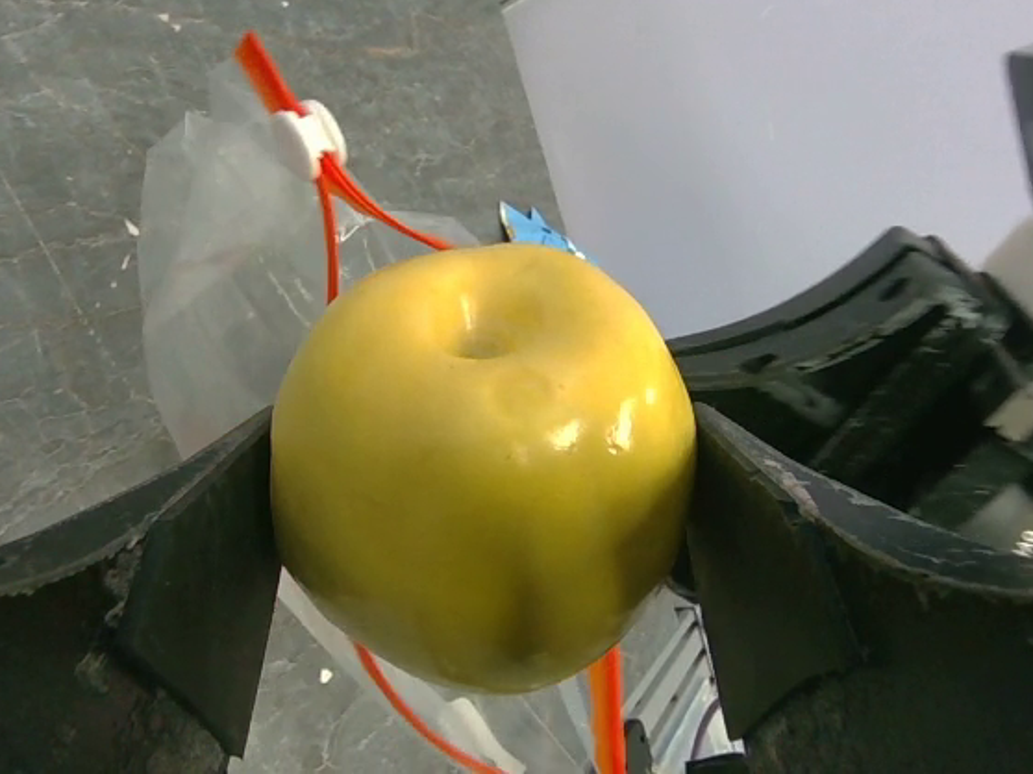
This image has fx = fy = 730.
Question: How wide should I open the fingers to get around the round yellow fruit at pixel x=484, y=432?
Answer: approximately 6.5 cm

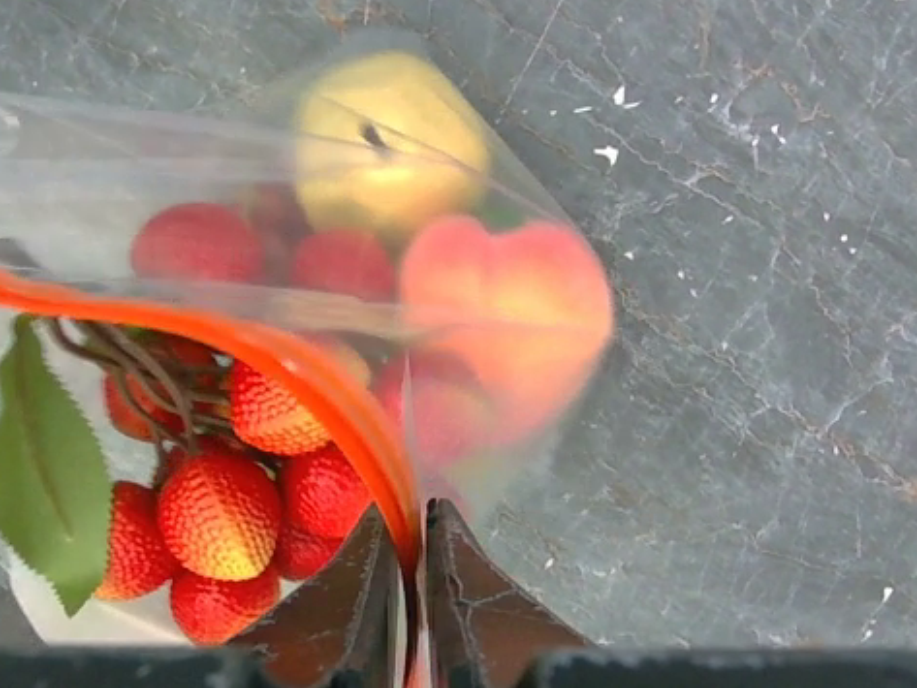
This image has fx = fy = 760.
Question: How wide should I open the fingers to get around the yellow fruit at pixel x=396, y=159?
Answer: approximately 8.3 cm

